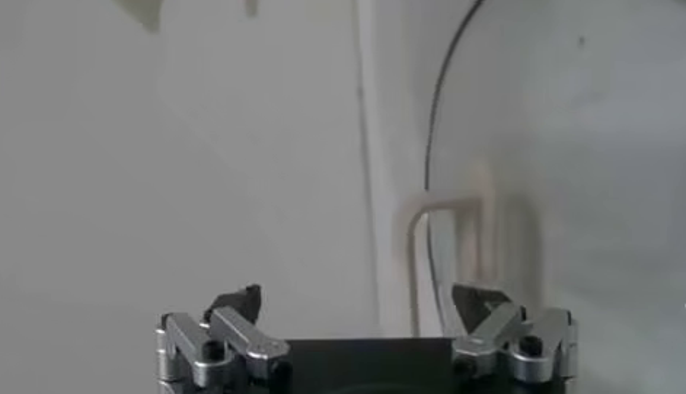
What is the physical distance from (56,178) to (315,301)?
34.7cm

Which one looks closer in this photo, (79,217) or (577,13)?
(577,13)

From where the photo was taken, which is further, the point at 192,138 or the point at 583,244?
the point at 192,138

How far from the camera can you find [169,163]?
569mm

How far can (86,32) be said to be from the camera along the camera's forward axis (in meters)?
0.531

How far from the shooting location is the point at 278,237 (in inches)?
23.85

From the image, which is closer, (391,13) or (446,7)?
(446,7)

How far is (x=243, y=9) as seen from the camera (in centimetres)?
55.9

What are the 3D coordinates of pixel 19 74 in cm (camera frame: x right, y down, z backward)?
(-36.7, -13.8, -52.5)

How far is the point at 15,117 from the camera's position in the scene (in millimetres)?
530

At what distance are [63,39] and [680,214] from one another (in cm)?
59.6

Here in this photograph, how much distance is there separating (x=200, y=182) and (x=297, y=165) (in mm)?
121

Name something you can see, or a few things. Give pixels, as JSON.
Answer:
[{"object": "glass lid", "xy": [621, 170]}]

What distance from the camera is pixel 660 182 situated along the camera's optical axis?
16.5cm

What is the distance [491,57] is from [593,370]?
0.164m

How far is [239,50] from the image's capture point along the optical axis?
565mm

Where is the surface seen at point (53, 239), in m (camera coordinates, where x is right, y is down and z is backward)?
(-0.344, 0.050, -0.556)

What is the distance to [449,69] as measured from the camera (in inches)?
12.64
